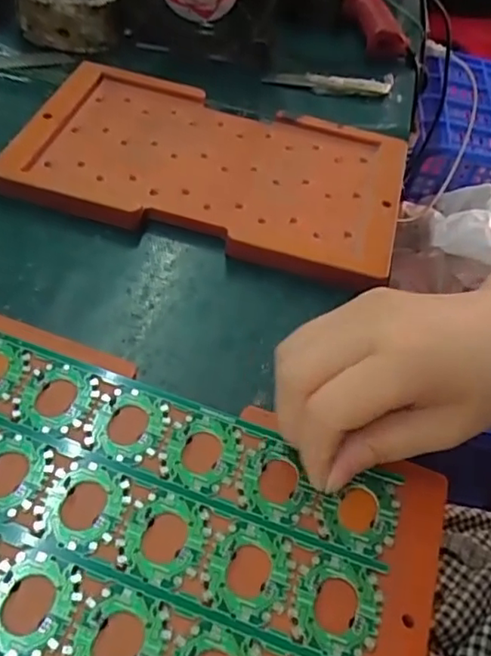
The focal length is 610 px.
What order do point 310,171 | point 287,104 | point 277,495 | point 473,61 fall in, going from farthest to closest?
point 473,61 → point 287,104 → point 310,171 → point 277,495

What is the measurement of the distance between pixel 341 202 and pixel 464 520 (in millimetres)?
237

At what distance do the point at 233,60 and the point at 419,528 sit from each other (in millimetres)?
387

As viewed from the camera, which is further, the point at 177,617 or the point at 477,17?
the point at 477,17

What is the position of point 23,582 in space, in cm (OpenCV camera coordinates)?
(-7.9, 9.1, 21.5)

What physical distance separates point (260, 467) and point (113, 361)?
0.08 meters

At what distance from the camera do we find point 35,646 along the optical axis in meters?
0.20

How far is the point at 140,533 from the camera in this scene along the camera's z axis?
231 mm

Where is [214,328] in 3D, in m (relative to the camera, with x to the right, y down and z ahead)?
(-0.017, 0.000, 0.319)

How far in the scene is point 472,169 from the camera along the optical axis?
1049mm

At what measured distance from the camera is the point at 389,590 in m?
0.23

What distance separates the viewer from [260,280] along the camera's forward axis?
34.9 cm

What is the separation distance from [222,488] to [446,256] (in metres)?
0.65

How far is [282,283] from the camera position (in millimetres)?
348

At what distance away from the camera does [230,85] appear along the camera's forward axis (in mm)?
479

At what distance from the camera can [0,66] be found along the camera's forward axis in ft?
1.45

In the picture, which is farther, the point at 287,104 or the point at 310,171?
the point at 287,104

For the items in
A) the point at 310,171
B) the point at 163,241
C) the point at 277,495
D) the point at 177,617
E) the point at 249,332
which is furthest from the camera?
the point at 310,171

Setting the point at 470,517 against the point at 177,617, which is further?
the point at 470,517

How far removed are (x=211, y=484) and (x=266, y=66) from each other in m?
0.36

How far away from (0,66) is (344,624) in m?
0.43

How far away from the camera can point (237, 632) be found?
0.21 metres

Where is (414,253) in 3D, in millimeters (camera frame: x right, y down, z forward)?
(227, -101, 818)
